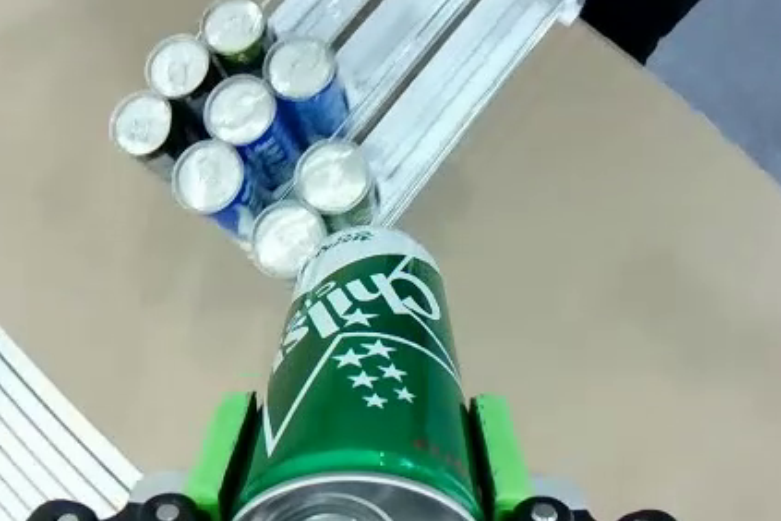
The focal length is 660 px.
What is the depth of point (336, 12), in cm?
61.0
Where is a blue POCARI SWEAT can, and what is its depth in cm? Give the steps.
Location: (213, 183)
Edges: (206, 214), (240, 159)
Size in pixels = √((240 − 206)² + (214 − 159)²) = 65 px
Actual size ≈ 4.4 cm
Distance from the camera = focal length × actual size ÷ size in pixels = 660 × 4.4 ÷ 65 = 44.7 cm
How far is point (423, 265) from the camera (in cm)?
19.5
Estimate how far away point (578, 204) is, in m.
0.567
